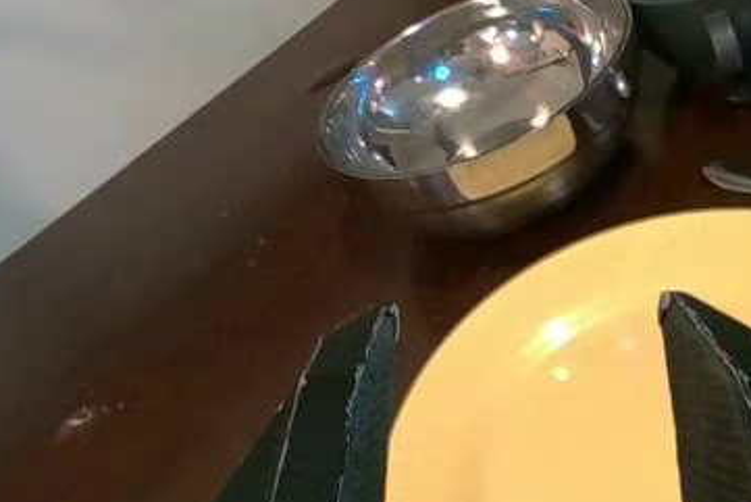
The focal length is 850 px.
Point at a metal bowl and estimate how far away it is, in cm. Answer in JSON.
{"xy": [487, 113], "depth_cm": 44.2}
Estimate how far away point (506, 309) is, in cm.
34.5
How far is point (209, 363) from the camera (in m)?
0.43
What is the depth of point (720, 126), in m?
0.41
